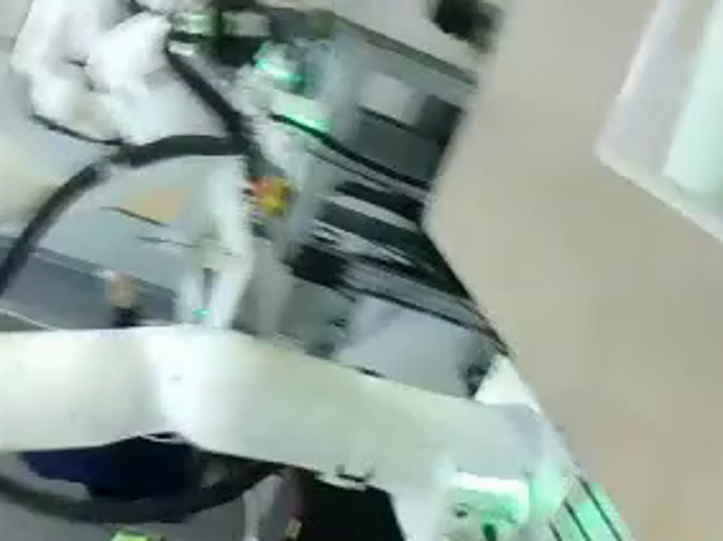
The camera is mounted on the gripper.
Q: Check the photo: how much farther is the surface at (x=453, y=182) than the basket located at (x=662, y=29)? Use cm. No need to be exact. Number only.
A: 45
Q: the surface at (x=231, y=526) further than 300 cm from cam
True or false?
A: True
Q: Estimate how far the basket located at (x=662, y=29) lies from the surface at (x=453, y=182) in the physical scene. Use cm. No need to be exact. Number only.
A: 46
Q: please estimate depth for the surface at (x=481, y=350)
Use cm. No need to be exact. Number only.
A: 272
